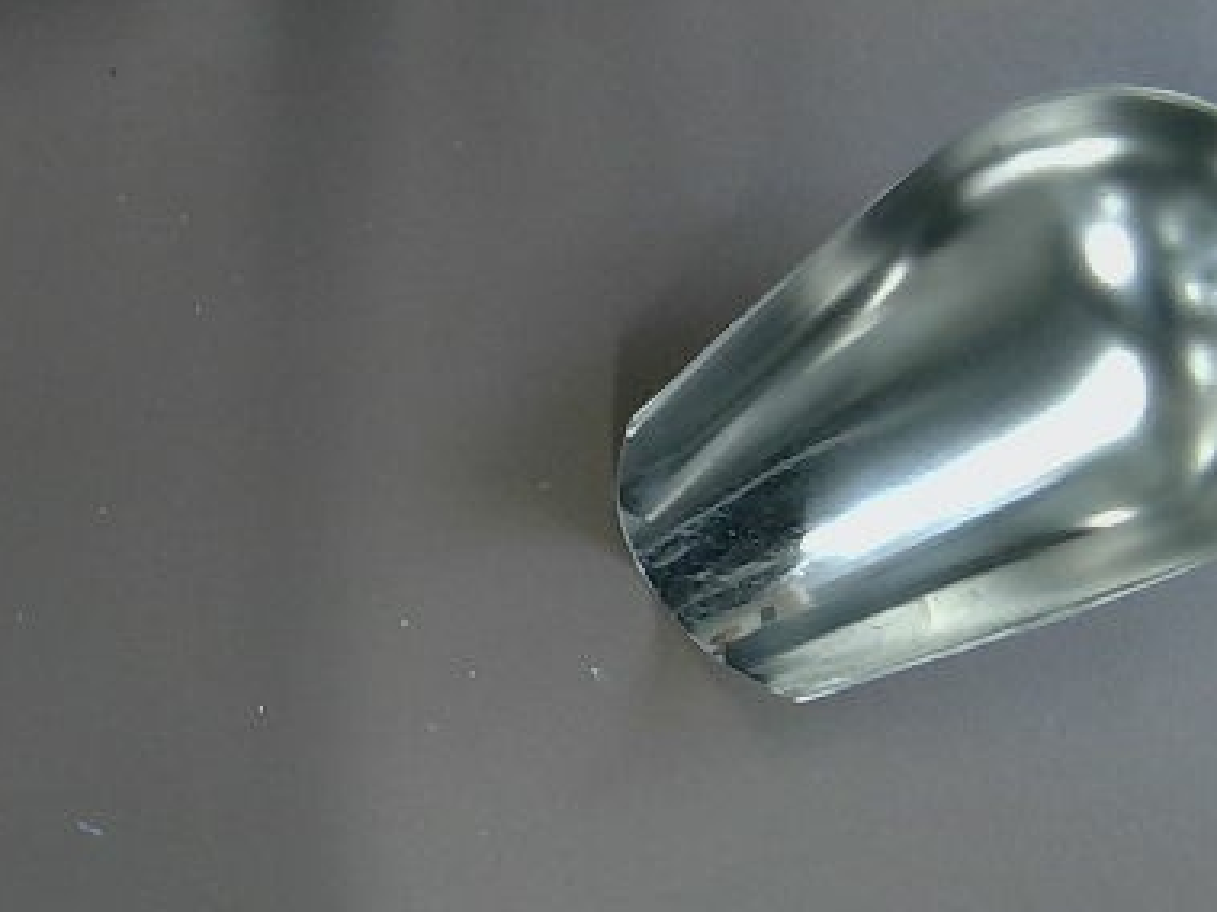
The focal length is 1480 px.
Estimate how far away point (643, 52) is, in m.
0.325
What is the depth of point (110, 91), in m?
0.327
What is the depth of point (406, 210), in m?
0.327
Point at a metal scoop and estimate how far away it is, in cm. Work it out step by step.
Position in the image: (990, 390)
Endpoints: (996, 115), (1172, 577)
Apparent span = √((1172 - 996)² + (577 - 115)²) = 494 px
Real span ≈ 9.8 cm
Distance = focal length · real span / apparent span = 1480 · 9.8 / 494 = 29.4 cm
